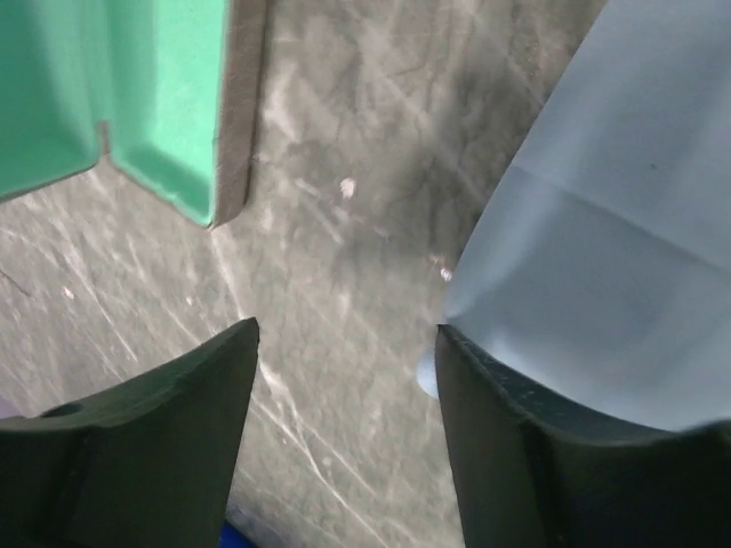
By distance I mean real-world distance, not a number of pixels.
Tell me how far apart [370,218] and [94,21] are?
119 mm

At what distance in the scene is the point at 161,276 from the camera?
9.45 inches

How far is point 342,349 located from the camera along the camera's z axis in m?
0.194

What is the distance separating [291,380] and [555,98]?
0.559 feet

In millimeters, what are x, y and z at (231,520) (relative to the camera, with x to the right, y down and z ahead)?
(-106, 194, 354)

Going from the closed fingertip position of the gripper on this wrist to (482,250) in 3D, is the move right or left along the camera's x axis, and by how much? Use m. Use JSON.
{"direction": "right", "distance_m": 0.043}

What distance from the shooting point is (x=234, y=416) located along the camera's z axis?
127 mm

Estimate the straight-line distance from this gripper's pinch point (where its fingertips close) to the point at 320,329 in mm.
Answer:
47

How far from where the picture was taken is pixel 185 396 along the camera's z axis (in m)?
0.091

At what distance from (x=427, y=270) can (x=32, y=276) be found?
12.66 inches

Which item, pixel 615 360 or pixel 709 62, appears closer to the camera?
pixel 709 62

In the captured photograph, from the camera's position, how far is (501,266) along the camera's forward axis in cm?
13.9

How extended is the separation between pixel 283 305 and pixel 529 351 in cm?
10.5

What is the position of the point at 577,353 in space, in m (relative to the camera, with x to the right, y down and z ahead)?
(0.067, 0.024, 0.139)

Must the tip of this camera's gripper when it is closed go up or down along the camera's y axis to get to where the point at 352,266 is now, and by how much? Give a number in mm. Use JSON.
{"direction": "up", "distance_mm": 22}

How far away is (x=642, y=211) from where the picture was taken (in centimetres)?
11.2

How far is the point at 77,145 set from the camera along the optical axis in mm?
175

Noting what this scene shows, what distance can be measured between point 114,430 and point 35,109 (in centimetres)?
14.3

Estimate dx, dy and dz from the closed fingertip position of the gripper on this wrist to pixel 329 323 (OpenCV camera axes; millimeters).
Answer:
(-9, 2, 41)

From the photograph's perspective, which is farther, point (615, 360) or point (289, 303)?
point (289, 303)

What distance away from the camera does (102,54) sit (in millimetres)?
162

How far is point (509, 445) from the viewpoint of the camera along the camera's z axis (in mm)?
77

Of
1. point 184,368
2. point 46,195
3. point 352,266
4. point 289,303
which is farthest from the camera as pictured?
point 46,195

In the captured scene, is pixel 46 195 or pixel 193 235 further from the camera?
pixel 46 195

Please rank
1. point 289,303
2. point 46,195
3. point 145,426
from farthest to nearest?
1. point 46,195
2. point 289,303
3. point 145,426

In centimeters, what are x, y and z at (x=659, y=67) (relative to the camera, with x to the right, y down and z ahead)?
(6.5, -4.6, 9.8)

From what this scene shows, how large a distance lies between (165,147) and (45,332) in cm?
28.0
